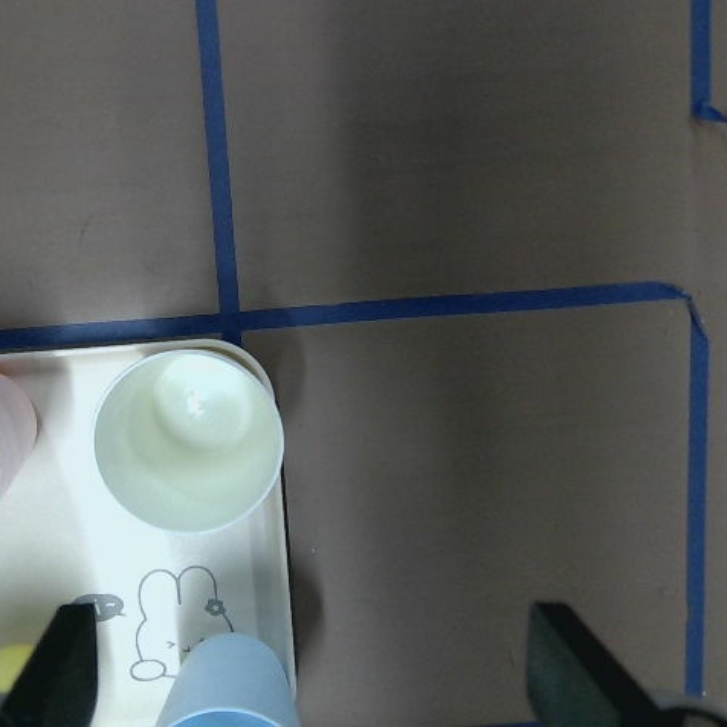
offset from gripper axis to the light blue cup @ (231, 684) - left 0.028 m, down 0.108 m
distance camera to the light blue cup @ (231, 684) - 0.324 m
